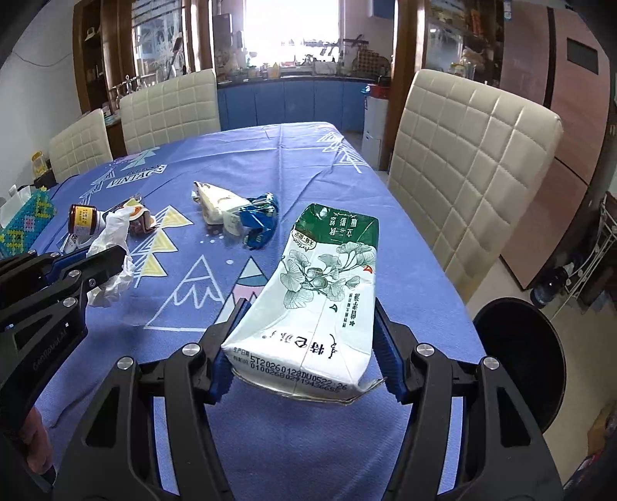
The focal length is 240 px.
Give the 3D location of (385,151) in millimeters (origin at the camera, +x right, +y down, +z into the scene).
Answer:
(668, -825, 1861)

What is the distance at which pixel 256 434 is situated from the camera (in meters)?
0.112

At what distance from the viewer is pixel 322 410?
12.5cm

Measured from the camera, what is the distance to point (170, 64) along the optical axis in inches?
42.65

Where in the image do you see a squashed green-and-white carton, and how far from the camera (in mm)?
[319, 278], 106 mm

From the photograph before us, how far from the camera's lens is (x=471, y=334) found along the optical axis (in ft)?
0.513

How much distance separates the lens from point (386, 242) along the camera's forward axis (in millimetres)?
236

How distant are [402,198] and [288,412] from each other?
1.806 ft

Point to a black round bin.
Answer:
(520, 358)

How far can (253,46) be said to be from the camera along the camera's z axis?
2264mm

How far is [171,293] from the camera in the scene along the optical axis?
19.1 centimetres

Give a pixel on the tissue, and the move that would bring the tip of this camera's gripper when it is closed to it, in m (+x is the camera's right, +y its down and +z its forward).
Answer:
[112,235], offset (-0.123, -0.044, -0.018)

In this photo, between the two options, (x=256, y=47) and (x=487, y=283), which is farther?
(x=256, y=47)

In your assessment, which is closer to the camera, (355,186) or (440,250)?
(355,186)

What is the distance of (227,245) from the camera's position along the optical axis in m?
0.237

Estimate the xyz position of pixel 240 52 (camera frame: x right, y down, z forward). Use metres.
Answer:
(-0.910, -2.623, 2.301)

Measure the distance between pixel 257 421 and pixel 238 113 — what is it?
10.274 feet

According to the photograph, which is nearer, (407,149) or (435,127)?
(435,127)

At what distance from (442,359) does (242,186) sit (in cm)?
31.6

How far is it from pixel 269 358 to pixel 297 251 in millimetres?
58
